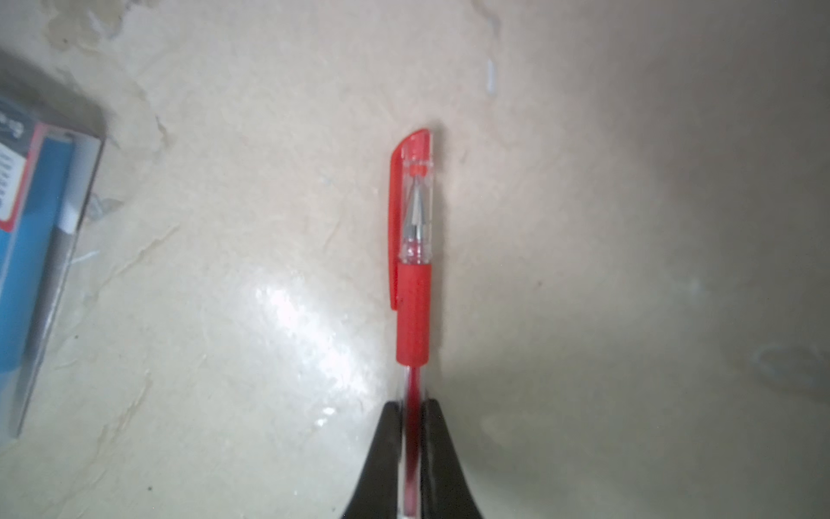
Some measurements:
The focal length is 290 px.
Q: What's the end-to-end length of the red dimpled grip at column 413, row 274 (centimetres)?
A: 2.9 cm
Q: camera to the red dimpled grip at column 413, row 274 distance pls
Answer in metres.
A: 0.088 m
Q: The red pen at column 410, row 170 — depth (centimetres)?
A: 9.0 cm
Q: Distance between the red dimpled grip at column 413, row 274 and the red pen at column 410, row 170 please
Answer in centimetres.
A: 3.0 cm
